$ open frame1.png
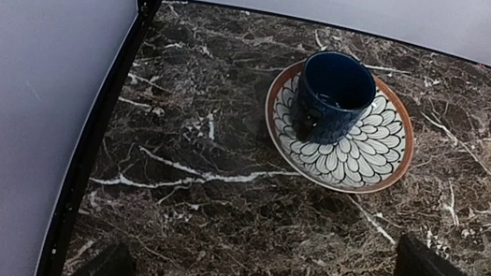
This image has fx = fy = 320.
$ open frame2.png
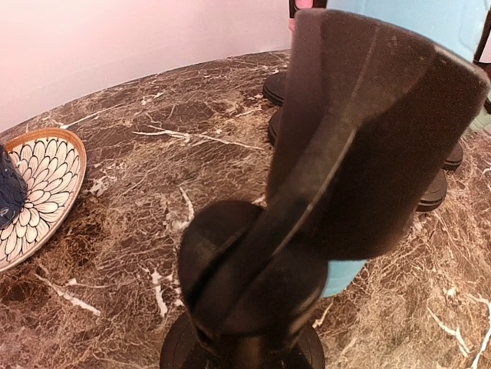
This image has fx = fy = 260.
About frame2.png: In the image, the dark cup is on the left.
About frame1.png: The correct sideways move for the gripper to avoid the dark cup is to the left.
